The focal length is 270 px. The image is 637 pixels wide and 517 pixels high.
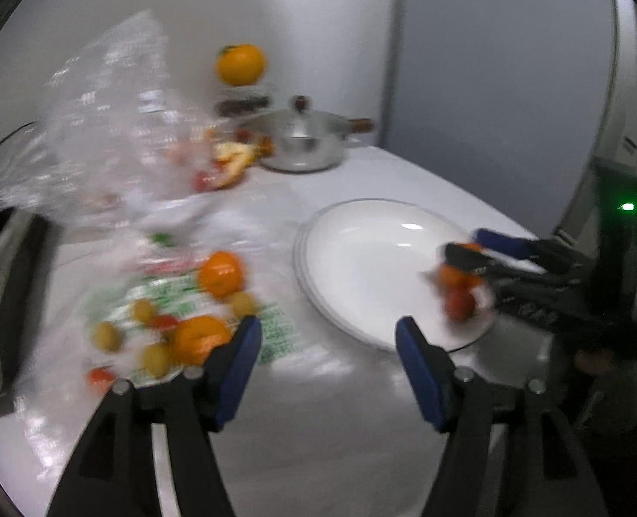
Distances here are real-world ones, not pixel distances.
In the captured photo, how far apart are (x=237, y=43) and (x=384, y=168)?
0.441m

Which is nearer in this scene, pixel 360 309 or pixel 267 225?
pixel 360 309

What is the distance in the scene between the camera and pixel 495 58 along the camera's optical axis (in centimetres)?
31.1

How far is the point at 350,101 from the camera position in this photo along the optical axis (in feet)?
2.356

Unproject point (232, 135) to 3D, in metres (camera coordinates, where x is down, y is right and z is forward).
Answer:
(-0.215, -0.152, 0.412)

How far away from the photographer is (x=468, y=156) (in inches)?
18.88

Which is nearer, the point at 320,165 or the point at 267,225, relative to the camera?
the point at 267,225

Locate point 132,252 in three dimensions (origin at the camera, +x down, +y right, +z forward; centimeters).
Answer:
(-0.5, -16.3, 19.0)

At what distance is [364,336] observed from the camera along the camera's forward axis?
155mm

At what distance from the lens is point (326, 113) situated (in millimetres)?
405

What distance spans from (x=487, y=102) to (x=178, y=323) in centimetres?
60.4

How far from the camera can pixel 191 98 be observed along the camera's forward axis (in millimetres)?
445

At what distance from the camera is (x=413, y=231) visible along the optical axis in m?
0.265

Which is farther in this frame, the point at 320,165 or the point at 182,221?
the point at 320,165

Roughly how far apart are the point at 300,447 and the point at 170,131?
0.338 metres

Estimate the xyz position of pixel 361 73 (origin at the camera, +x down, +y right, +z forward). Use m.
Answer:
(-0.576, 0.130, 0.670)

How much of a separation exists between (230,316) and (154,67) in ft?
1.013

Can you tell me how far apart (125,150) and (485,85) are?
1.987ft

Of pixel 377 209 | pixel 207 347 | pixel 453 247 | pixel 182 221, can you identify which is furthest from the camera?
pixel 377 209

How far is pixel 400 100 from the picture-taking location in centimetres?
53.5

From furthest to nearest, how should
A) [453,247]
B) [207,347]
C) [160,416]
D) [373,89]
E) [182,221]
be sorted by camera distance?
[373,89], [182,221], [453,247], [207,347], [160,416]

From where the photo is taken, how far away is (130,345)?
167 millimetres

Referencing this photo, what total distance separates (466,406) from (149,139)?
34.6cm
